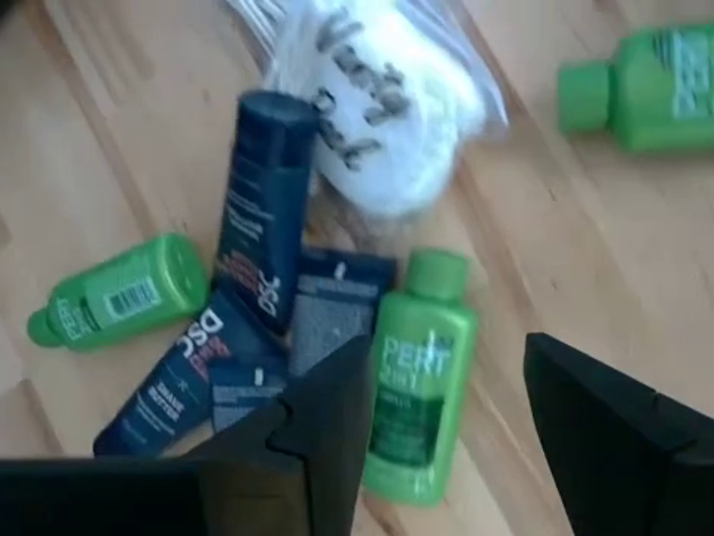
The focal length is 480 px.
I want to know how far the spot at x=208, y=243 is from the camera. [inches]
About 9.3 inches.
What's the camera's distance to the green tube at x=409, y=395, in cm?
About 17.1 centimeters.
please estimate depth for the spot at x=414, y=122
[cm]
About 15.5 centimeters.
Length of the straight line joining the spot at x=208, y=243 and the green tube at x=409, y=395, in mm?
About 124 millimeters.
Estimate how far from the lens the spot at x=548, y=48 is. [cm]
About 16.7 centimeters.
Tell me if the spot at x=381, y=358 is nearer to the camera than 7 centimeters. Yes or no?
No.
